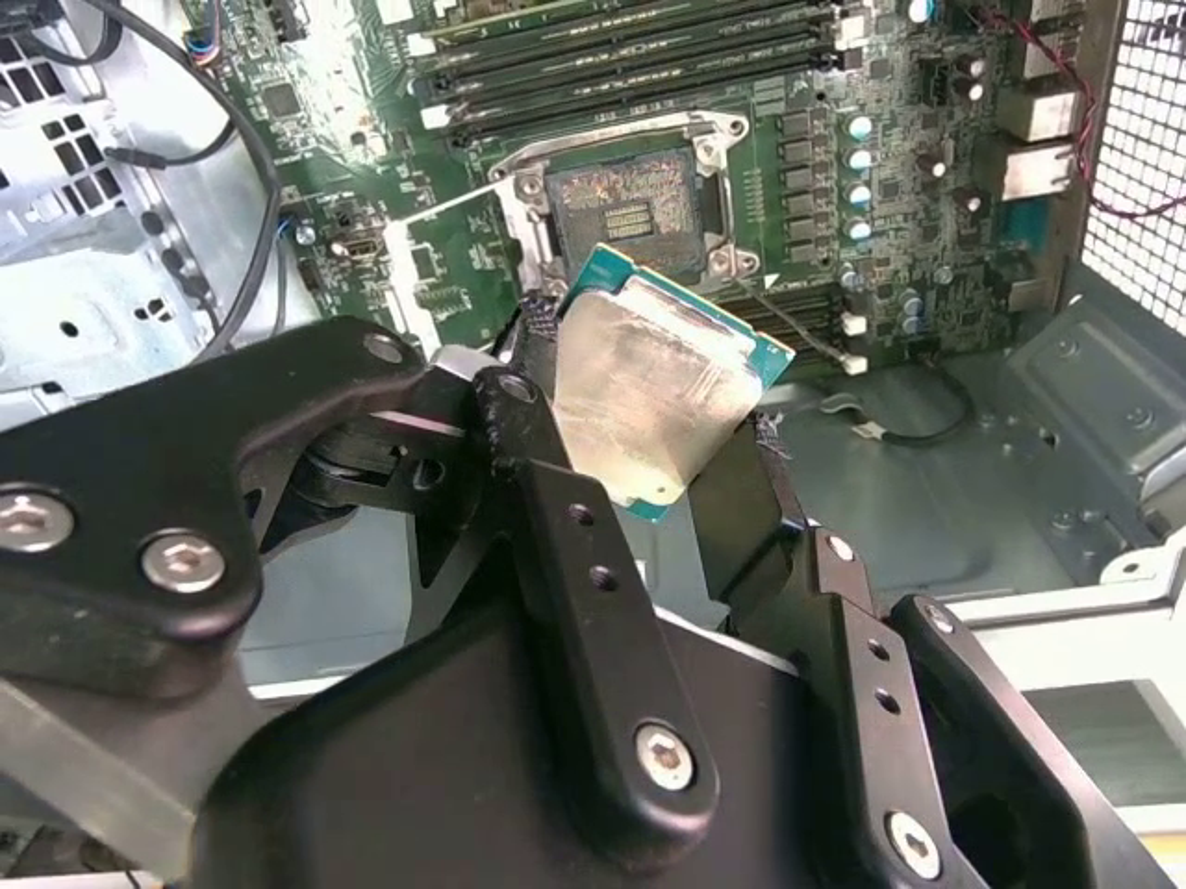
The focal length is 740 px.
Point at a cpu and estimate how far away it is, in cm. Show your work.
Position in the image: (658, 397)
Edge pixels: (557, 340), (725, 438)
Size in the image = sqrt((725 - 557)^2 + (438 - 340)^2) = 194 px
Real size: about 3.9 cm
Depth = focal length * real size / size in the image = 740 * 3.9 / 194 = 14.9 cm
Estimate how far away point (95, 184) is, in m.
0.290
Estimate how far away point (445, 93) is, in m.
0.269
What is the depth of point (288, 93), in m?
0.277
